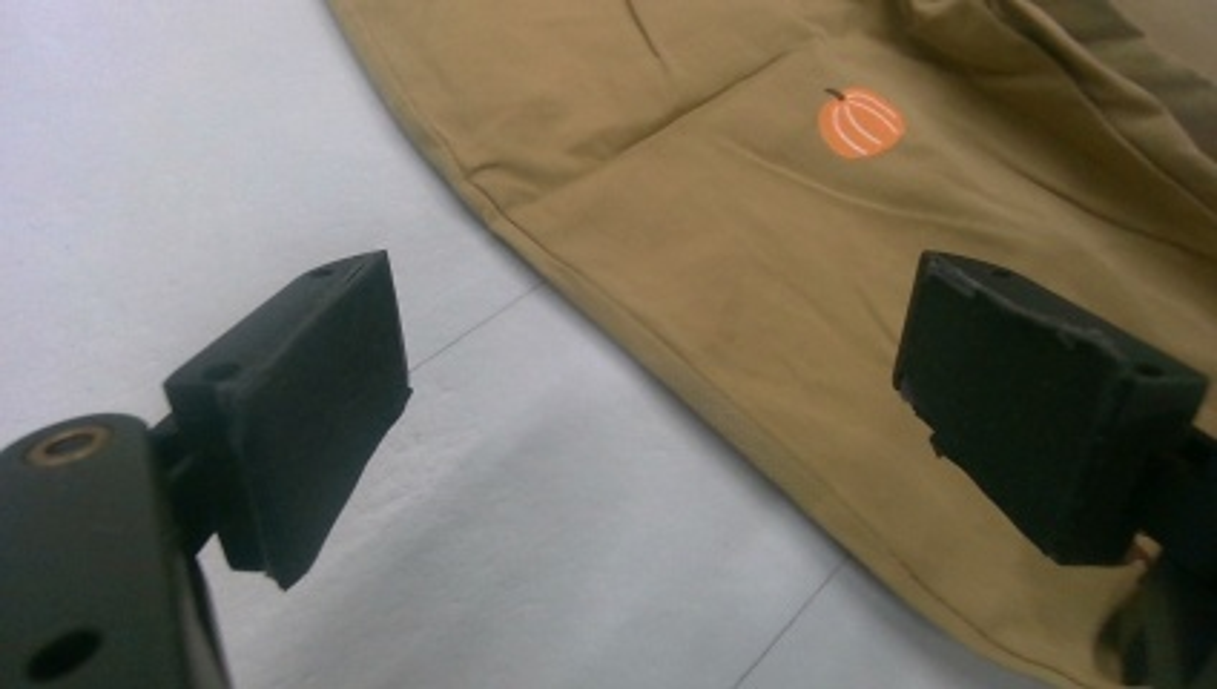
**Question:** Would the pumpkin have to move rightward in the picture to reach its centre?
**Answer:** no

**Question:** Someone directly in front of the camera, looking back at it, wants to face the pumpkin. Should they turn right or left?
**Answer:** left

